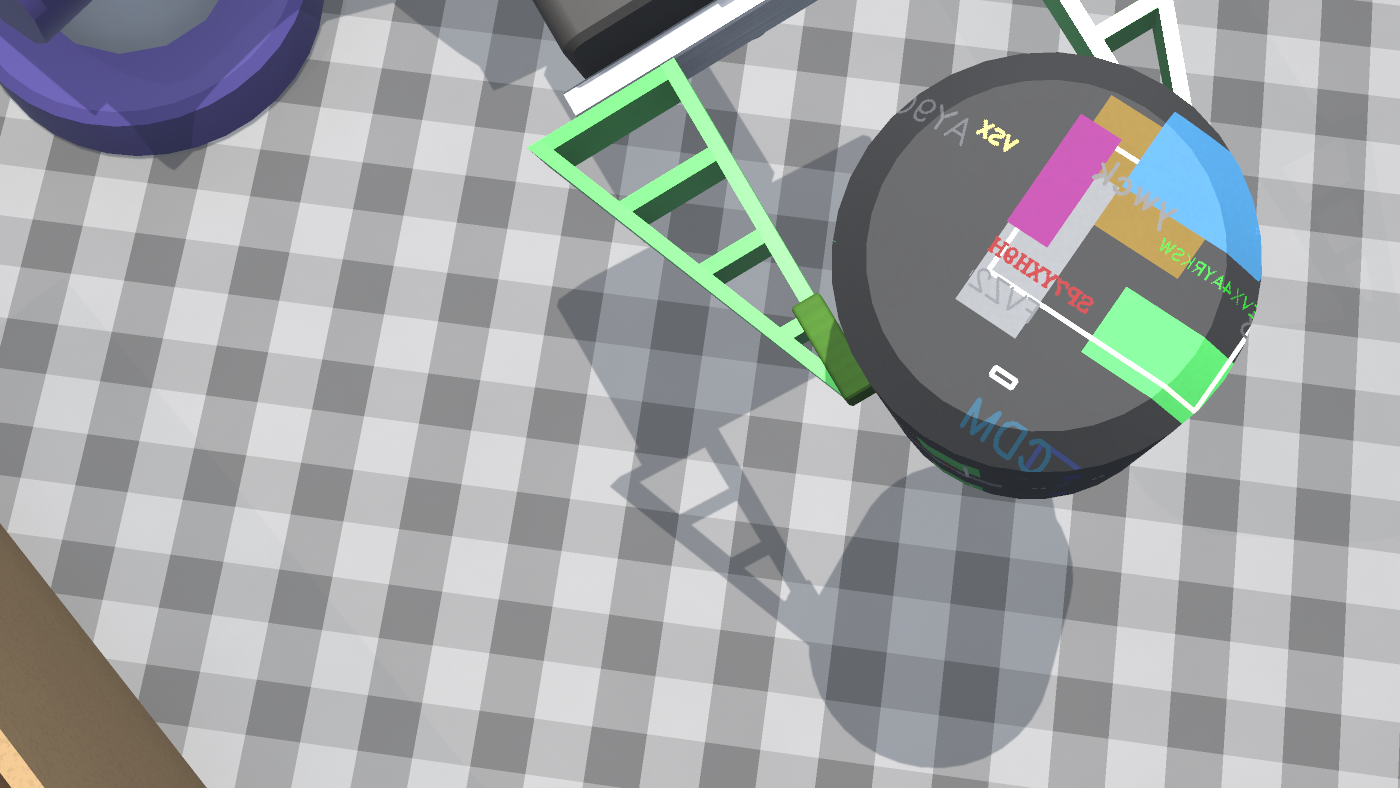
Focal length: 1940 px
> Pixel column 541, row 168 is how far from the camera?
about 74.8 cm
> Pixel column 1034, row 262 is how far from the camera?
about 30.3 cm
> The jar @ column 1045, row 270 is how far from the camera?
about 30.3 cm
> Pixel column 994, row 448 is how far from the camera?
about 30.5 cm
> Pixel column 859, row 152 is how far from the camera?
about 74.9 cm
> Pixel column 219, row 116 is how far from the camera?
about 73.4 cm
